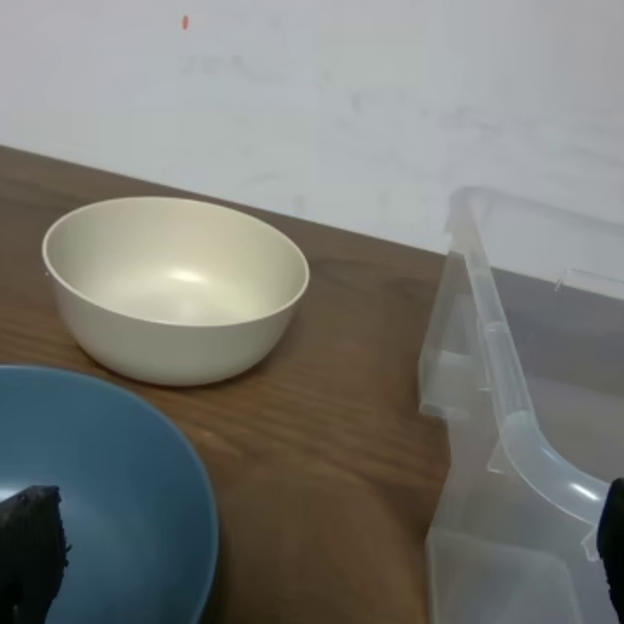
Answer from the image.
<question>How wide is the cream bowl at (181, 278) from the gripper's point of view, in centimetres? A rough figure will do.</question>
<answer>15</answer>
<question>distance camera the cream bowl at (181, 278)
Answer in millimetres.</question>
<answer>447</answer>
